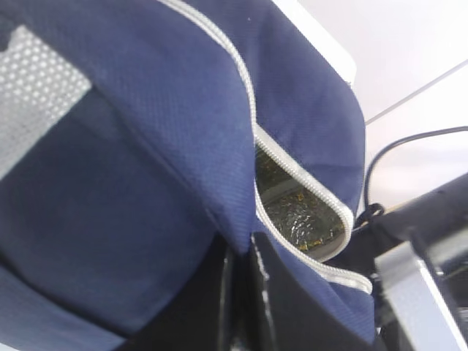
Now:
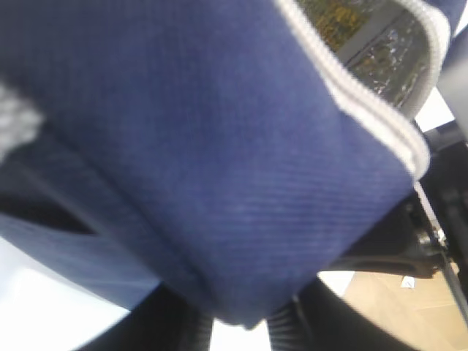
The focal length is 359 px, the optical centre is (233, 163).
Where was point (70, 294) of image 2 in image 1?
out of view
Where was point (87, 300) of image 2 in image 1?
out of view
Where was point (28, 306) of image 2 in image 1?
out of view
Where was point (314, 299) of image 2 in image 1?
on the gripper
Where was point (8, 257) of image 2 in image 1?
out of view
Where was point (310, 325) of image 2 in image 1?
on the gripper
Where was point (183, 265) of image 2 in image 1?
on the gripper
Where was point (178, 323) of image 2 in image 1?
on the gripper
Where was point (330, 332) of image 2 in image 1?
on the gripper
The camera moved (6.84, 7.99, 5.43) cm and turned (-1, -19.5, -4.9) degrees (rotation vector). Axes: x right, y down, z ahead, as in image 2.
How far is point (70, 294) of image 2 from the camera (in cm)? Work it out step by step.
Same point in image 1: out of view, so can't triangulate
Depth by eye ≈ 20.1 cm
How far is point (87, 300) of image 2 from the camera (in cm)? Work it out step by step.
Same point in image 1: out of view, so can't triangulate
Depth by eye ≈ 20.2 cm
